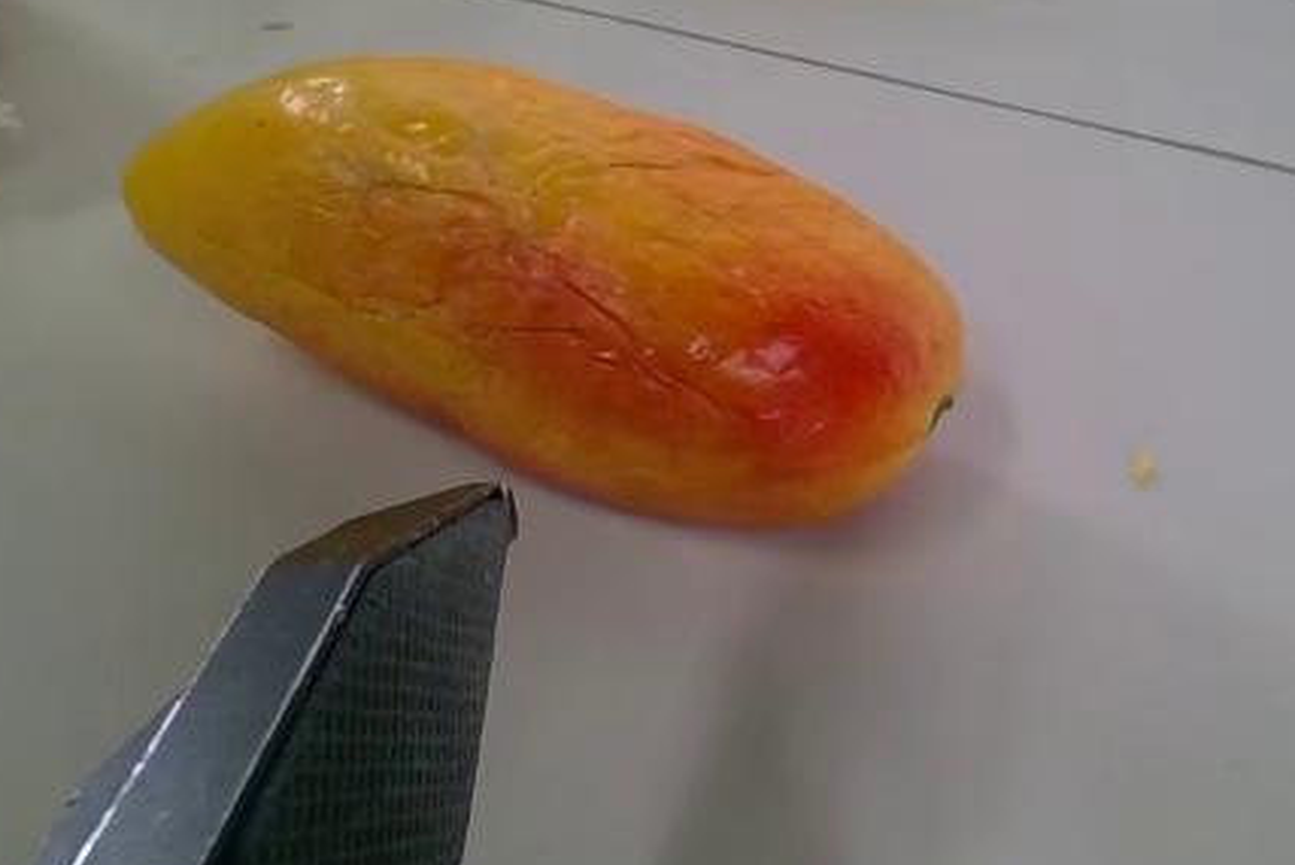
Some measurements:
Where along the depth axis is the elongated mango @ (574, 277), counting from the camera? 0.141 m
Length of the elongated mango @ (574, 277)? 0.105 m
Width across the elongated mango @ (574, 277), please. 0.048 m
